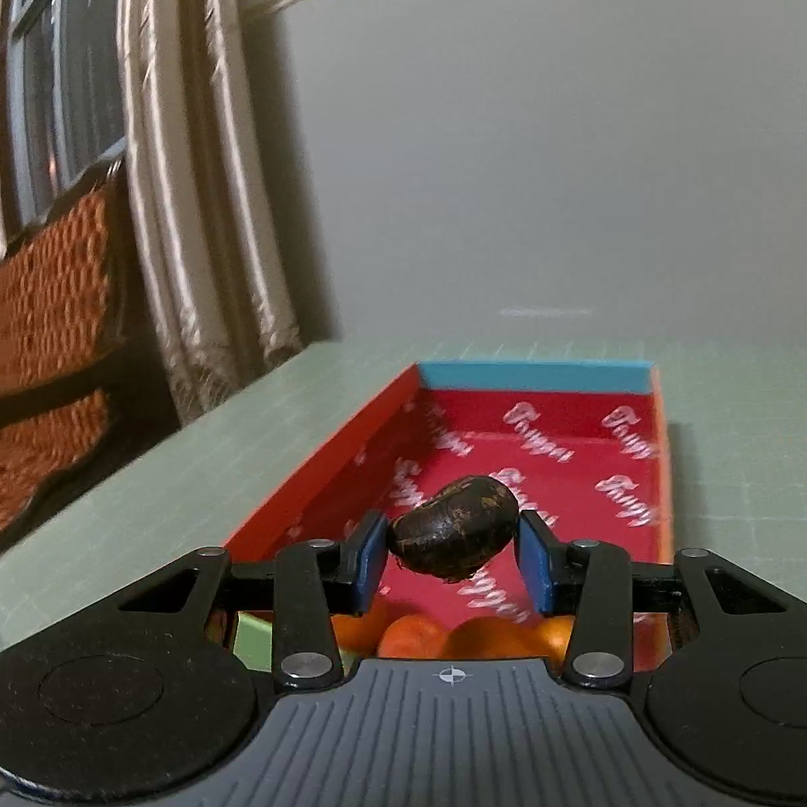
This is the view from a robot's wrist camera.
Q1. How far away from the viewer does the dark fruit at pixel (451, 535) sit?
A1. 13.6 cm

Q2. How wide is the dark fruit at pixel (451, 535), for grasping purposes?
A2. 2.5 cm

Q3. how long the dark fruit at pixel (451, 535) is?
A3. 3.8 cm

